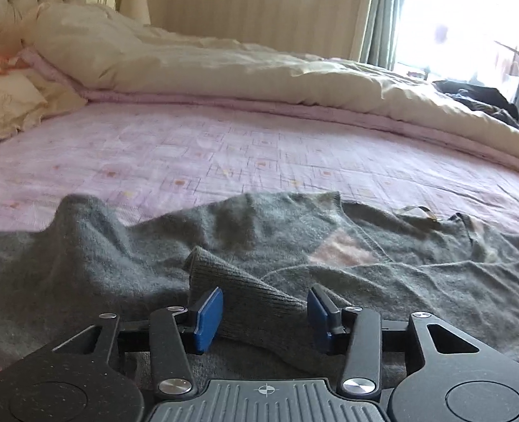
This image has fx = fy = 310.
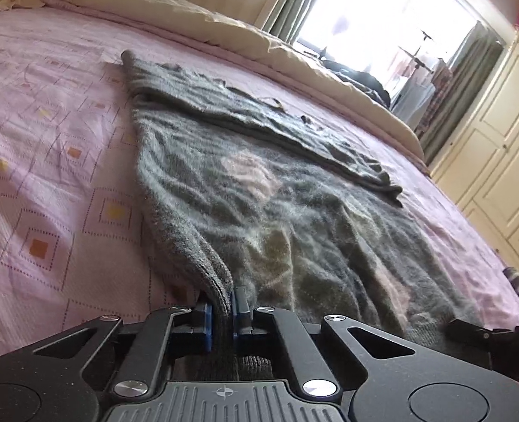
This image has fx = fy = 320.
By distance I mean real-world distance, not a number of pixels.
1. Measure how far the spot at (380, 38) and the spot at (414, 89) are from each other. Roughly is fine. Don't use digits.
Twenty-four inches.
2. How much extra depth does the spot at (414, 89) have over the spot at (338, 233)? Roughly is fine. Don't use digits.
Seventy-six inches.
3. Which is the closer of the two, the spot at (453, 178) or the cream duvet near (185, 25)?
The cream duvet near (185, 25).
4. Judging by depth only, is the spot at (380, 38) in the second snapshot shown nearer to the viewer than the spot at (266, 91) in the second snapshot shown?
No.
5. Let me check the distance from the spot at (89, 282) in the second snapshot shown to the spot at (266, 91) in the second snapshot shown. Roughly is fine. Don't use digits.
Twenty-four inches.
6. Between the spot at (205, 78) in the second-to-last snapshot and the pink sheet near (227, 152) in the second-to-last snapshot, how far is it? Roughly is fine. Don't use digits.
Eleven inches.
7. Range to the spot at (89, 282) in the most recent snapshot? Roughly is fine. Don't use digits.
Five inches.
